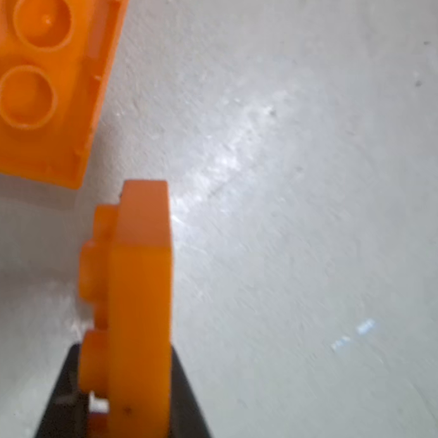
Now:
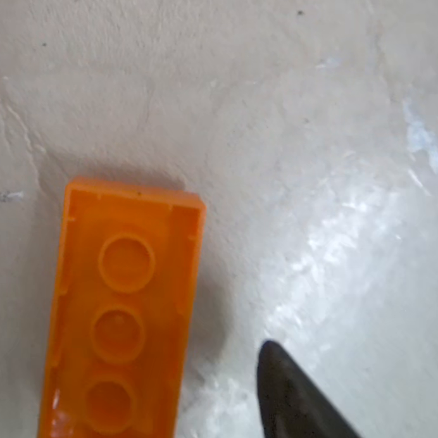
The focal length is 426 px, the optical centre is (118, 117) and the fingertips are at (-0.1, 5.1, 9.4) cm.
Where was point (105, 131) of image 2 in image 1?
out of view
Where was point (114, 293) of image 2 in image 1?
out of view
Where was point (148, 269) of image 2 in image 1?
out of view
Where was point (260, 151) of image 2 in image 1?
out of view
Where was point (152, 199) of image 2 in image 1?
out of view
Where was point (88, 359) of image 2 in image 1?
[8, 42]
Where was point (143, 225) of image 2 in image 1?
out of view
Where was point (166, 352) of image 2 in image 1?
[96, 47]
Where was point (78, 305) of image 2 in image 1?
out of view
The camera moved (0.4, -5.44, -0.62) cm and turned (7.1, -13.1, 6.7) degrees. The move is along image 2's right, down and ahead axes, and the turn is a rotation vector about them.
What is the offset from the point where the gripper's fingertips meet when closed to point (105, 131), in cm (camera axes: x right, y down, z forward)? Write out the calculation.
Match in image 1: out of view, so can't triangulate
Depth ≈ 10.9 cm
Right of the camera = (x − centre x) × depth ÷ focal length = (105 − 118) × 10.9 ÷ 426 = -0.3 cm
Down from the camera = (y − centre y) × depth ÷ focal length = (131 − 117) × 10.9 ÷ 426 = 0.4 cm
Offset = (right, down, depth) − fingertips = (-0.3, 0.4, 10.9) − (-0.1, 5.1, 9.4) = (-0.2, -4.7, 1.5) cm
Between the fingers? no
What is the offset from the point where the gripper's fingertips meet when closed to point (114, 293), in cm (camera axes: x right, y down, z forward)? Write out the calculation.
Match in image 1: out of view, so can't triangulate
Depth ≈ 10.0 cm
Right of the camera ≈ -0.1 cm
Down from the camera ≈ 3.9 cm
Offset = (right, down, depth) − fingertips = (-0.1, 3.9, 10.0) − (-0.1, 5.1, 9.4) = (0.0, -1.2, 0.6) cm
Between the fingers? maybe
